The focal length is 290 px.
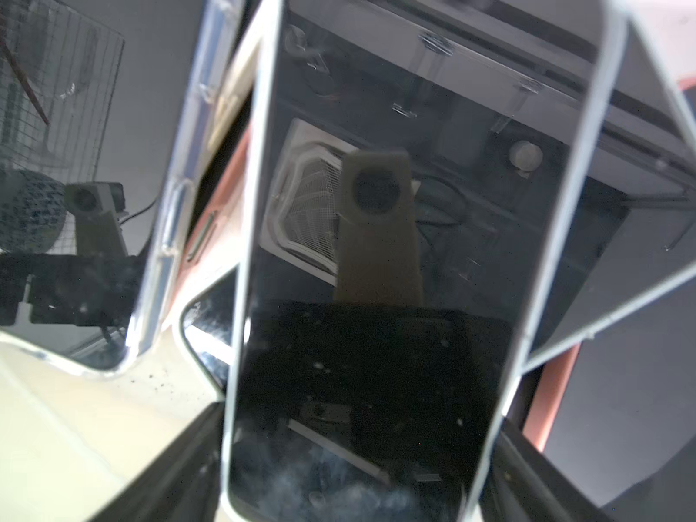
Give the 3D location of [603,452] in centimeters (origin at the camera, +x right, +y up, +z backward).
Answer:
(12.2, -8.6, -14.5)

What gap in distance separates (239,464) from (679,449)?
7.69 inches

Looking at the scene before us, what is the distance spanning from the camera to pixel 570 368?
0.450 ft

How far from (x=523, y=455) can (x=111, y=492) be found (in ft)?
0.596

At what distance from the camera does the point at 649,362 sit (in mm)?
137

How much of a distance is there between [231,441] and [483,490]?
72 millimetres

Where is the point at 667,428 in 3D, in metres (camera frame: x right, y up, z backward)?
(0.148, -0.073, -0.142)

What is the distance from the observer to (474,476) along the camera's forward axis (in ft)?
0.261

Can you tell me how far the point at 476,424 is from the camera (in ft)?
0.267

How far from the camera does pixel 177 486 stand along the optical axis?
0.070 metres

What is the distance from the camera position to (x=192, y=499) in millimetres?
78

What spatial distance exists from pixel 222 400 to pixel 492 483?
0.269 feet

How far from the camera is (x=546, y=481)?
0.066 meters

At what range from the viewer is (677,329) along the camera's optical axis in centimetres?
13.4

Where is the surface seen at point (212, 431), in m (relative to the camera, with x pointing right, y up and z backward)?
(-0.039, -0.045, -0.083)

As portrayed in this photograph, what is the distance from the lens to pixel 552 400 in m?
0.138

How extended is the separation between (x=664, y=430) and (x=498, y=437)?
0.127m
